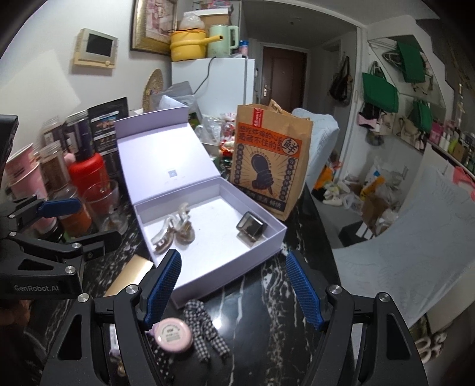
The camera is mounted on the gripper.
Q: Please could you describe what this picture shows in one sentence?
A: A black gripper is seen in front of a dark patterned table holding an open pale box, a brown container and various small objects, with a cluttered room behind.
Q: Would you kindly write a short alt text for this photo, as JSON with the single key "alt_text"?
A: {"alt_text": "Black gripper fingers in front of a dark table with an open pale box and assorted small items in a cluttered room"}
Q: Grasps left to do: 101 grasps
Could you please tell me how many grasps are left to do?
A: There are 101 grasps left to do.
Q: Could you tell me whether the object near (251, 227) would fit into a gap 2.4 cm wide? Format: JSON
A: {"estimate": false}
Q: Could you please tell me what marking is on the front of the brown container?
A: It has a dark, rounded silhouette printed on its front.
